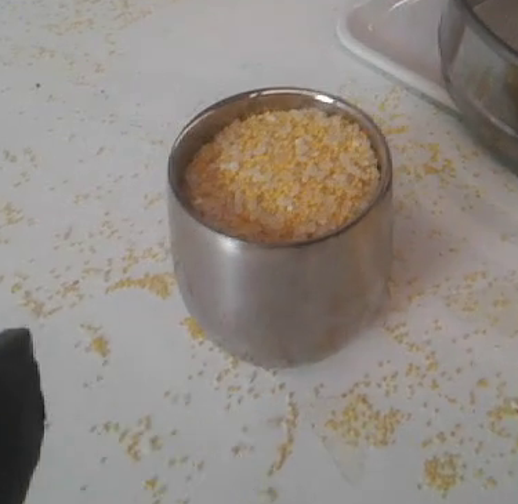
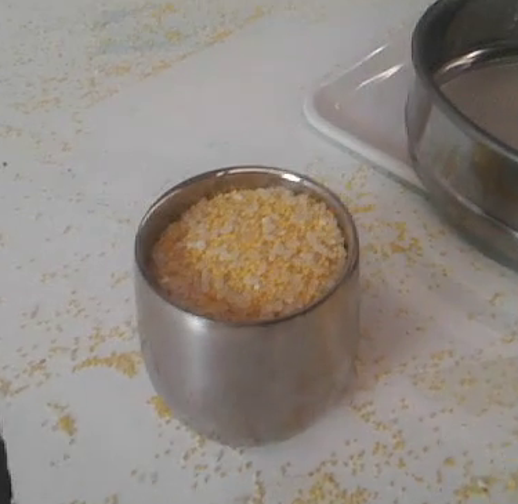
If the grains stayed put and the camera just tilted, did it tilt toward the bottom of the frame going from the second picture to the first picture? yes
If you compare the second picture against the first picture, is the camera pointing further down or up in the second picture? up
